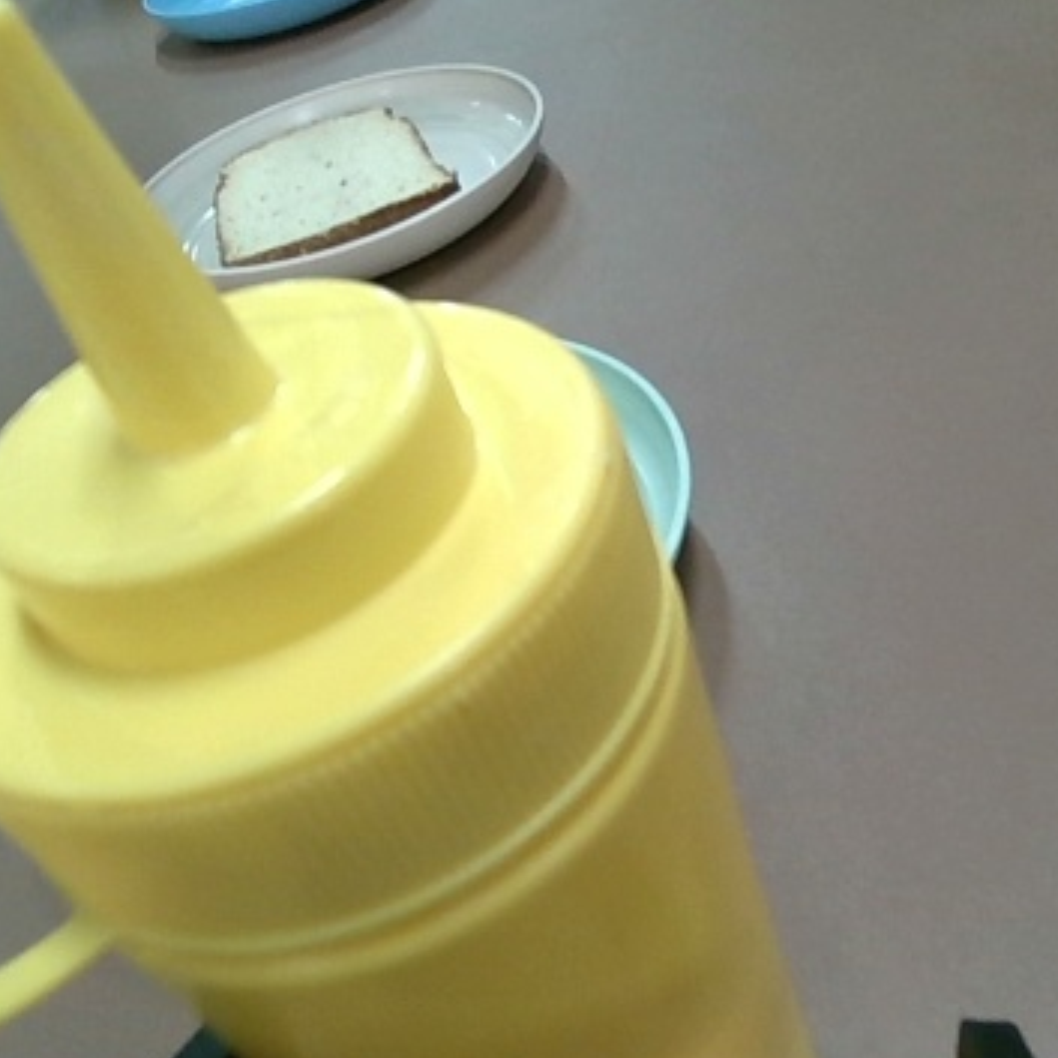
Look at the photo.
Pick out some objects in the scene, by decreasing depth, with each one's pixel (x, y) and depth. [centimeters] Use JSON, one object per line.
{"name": "white oval plate", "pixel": [481, 121], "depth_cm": 56.1}
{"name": "bread slice", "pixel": [337, 181], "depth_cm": 52.6}
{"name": "blue plate", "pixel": [654, 439], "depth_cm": 34.3}

